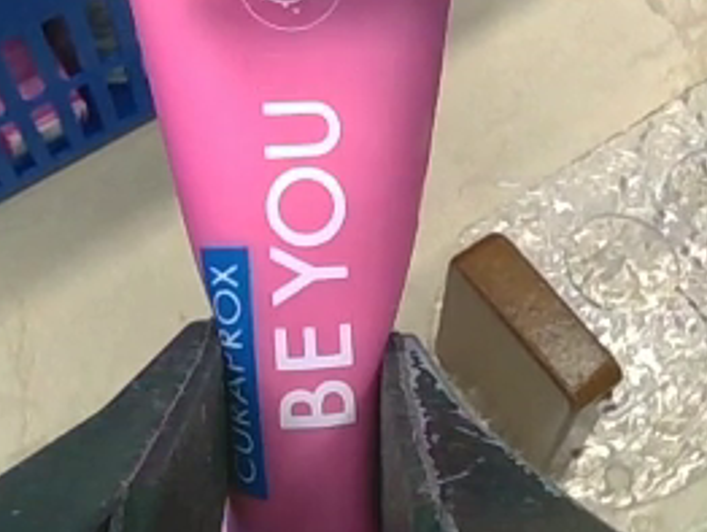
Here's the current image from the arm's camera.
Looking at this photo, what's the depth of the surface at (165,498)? 9.7 cm
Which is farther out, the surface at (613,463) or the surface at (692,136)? The surface at (692,136)
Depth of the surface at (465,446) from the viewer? 10.1 cm
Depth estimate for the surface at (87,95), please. 40.1 cm
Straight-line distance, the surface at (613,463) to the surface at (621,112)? 15.5 cm
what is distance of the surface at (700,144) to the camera 42.8 cm
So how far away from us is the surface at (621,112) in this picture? 44.6 cm
